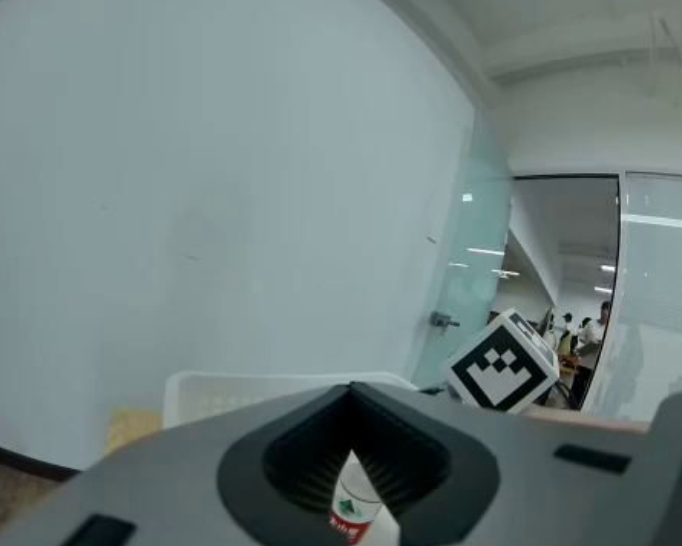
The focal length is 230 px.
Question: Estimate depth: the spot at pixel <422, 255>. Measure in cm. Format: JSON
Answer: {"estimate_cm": 118.4}

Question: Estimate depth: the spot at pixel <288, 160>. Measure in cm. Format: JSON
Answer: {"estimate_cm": 71.9}

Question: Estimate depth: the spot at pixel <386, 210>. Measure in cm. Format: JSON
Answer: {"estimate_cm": 99.5}

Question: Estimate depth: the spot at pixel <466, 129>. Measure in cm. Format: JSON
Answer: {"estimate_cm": 128.3}

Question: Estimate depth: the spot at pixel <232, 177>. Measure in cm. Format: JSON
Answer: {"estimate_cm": 63.3}

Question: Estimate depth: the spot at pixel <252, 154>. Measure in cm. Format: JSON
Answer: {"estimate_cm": 65.0}

